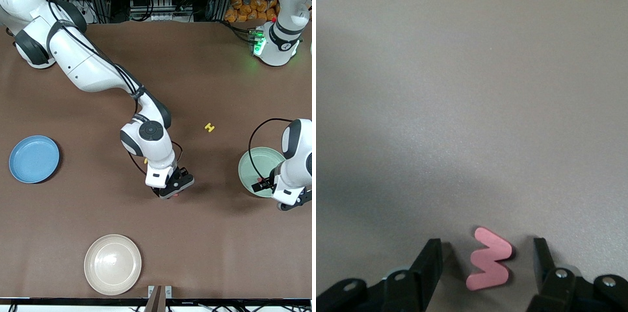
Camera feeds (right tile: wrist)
Query: move needed by the fingertips to reach the pink W-shaped letter located at 489,268, gripper frame
In cm, please. No need to be exact.
Result: 0 centimetres right, 1 centimetre down, 1 centimetre back
